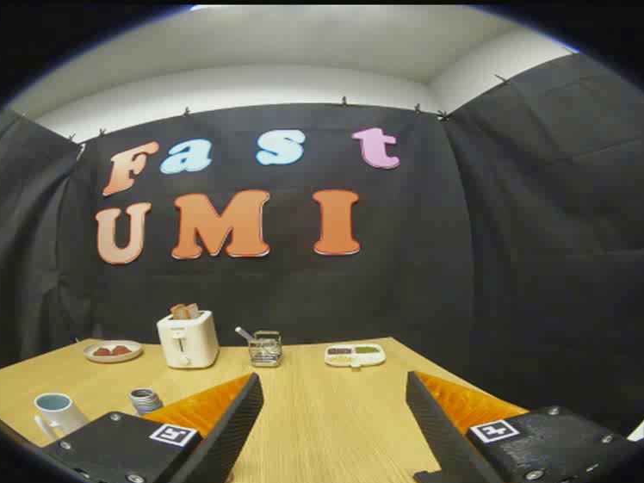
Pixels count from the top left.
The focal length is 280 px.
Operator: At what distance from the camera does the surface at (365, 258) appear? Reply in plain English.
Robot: It's roughly 39.4 in from the lens.
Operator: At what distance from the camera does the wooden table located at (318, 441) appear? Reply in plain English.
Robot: It's roughly 12.6 in from the lens.
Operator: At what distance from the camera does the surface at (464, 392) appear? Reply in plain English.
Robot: It's roughly 4.0 in from the lens.
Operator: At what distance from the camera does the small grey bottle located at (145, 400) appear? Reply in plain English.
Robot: It's roughly 6.2 in from the lens.
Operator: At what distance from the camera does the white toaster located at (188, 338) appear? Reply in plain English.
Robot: It's roughly 26.1 in from the lens.
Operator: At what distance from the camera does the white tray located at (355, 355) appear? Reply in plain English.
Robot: It's roughly 28.6 in from the lens.
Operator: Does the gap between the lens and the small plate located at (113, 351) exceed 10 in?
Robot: yes
